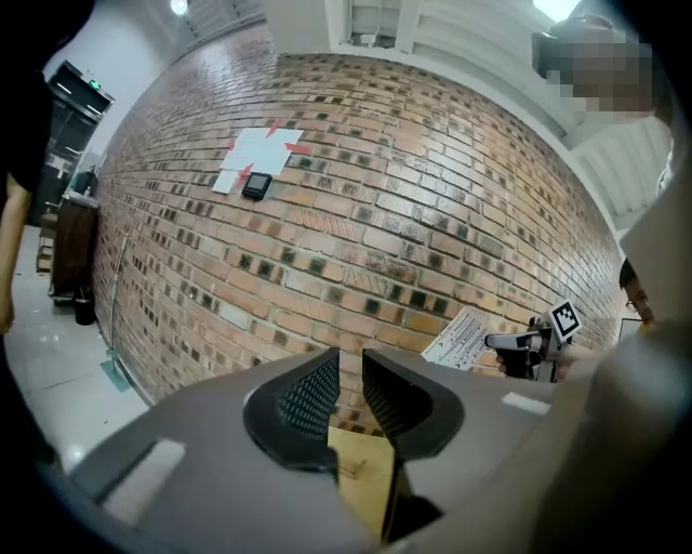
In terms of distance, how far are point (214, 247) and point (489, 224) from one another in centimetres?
95.1

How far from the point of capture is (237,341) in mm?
453

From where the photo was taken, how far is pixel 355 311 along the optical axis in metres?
0.447

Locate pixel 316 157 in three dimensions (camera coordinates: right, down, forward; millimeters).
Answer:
(-106, -384, 473)

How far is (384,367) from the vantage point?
82 millimetres

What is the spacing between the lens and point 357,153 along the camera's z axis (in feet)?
1.543

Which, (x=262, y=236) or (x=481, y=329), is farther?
(x=262, y=236)

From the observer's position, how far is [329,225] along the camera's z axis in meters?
0.460

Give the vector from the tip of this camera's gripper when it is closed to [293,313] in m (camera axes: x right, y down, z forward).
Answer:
(-0.166, 0.065, 0.342)

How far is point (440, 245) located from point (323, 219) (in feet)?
1.170

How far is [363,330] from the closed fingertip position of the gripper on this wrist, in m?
0.354

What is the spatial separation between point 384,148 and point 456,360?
634mm

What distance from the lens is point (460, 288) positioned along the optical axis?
44.1 cm

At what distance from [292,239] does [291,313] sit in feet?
0.708

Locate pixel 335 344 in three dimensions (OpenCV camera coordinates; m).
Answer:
(-0.036, 0.208, 0.444)

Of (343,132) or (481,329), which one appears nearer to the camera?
(481,329)

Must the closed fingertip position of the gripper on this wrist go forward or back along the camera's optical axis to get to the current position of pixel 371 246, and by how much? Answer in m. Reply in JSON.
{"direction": "forward", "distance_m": 0.344}

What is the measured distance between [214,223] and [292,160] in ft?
1.157

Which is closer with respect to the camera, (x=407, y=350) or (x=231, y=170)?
(x=407, y=350)

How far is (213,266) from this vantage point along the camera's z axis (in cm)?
46.6

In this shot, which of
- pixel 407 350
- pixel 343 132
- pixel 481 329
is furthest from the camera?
pixel 343 132

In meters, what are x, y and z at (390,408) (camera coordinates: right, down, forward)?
(0.024, 0.077, 0.075)

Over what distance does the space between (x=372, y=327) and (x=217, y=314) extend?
511 mm

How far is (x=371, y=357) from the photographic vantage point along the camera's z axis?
96 mm

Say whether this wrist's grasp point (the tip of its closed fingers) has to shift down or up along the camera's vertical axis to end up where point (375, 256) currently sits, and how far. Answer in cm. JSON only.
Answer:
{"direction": "up", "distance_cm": 9.7}

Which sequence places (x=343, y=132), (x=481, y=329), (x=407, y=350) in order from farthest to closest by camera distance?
(x=343, y=132)
(x=407, y=350)
(x=481, y=329)

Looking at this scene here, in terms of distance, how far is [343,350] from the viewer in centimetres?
44.4
